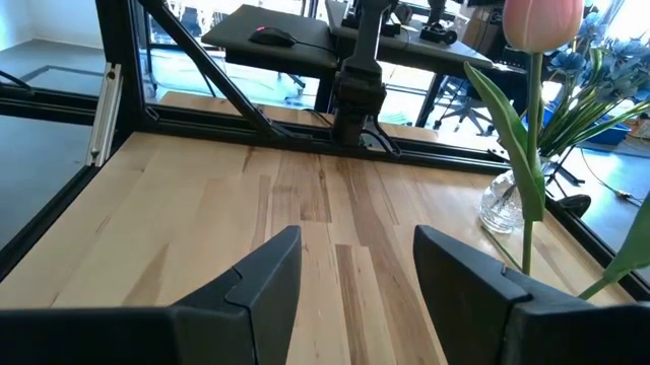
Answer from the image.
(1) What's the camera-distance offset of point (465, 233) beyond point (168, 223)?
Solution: 100 mm.
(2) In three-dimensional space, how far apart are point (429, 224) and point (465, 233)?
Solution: 56 mm.
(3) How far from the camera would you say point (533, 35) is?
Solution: 152 mm.
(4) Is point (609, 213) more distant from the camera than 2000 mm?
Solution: Yes.
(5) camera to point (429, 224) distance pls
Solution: 490 mm.
